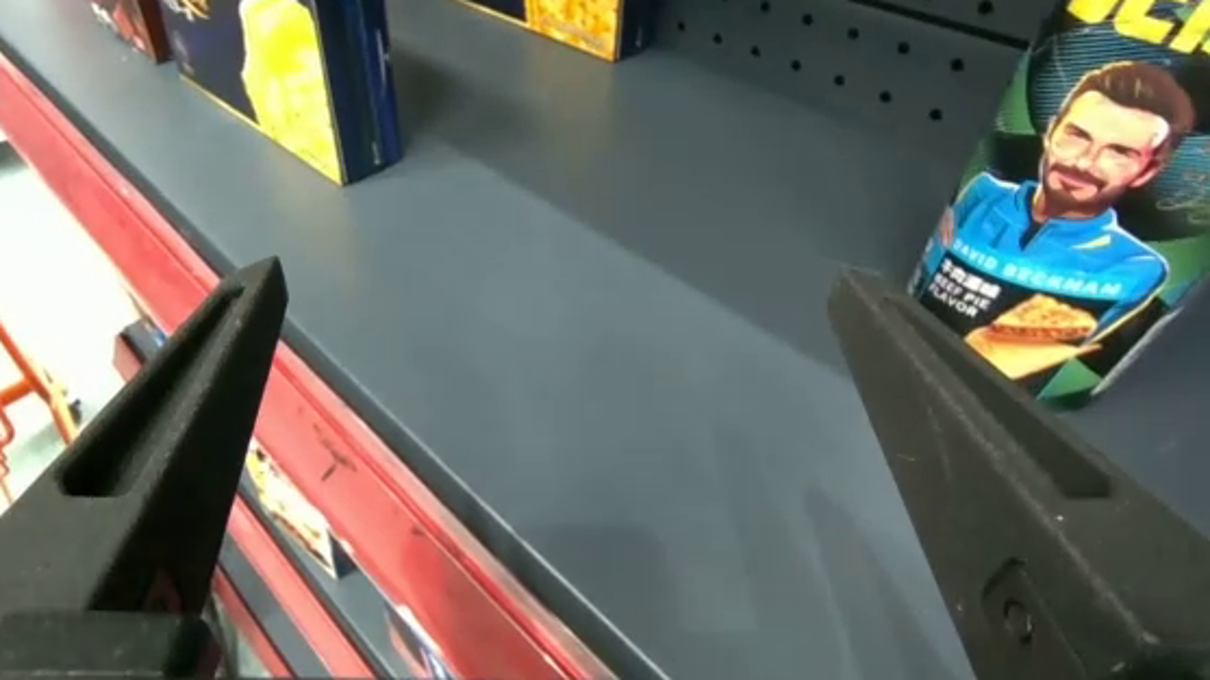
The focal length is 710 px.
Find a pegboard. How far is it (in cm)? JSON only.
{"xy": [909, 77], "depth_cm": 36.5}
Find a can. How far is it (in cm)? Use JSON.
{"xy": [1067, 250], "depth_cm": 21.2}
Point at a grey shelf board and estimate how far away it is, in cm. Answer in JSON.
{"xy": [561, 285], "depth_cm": 29.1}
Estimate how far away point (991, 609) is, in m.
0.08
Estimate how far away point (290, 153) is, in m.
0.36
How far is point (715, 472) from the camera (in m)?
0.23
